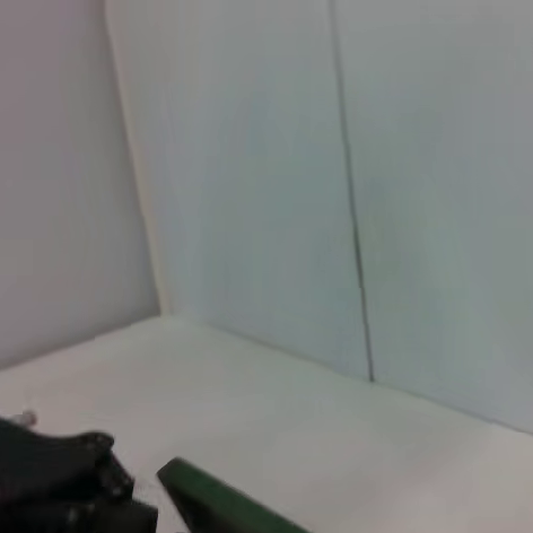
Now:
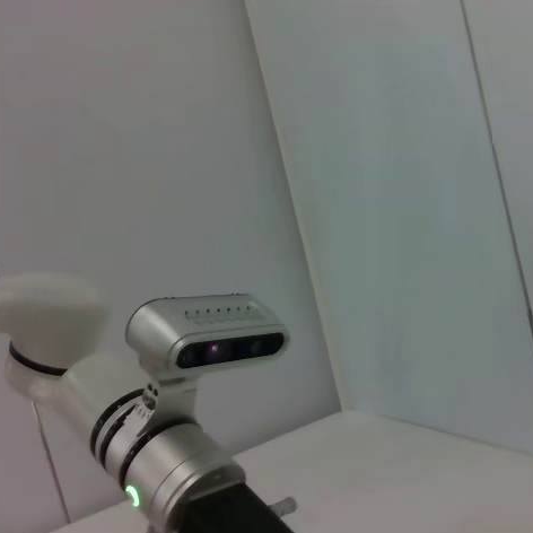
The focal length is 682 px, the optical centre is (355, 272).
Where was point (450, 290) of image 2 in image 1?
[279, 203]
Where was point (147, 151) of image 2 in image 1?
out of view
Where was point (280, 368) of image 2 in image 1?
[93, 267]
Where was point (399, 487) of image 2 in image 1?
[212, 397]
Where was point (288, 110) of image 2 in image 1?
out of view
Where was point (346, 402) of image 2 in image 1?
[165, 305]
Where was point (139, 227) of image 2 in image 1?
out of view
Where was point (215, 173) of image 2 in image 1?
[20, 41]
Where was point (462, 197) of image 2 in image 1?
[298, 108]
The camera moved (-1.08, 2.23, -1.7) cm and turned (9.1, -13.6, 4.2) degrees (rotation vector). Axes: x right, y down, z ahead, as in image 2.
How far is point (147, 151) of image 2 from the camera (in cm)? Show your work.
Match in image 1: out of view, so can't triangulate
Depth ≈ 90.8 cm
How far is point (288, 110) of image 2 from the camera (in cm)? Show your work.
Match in image 1: out of view, so can't triangulate
Depth ≈ 98.2 cm
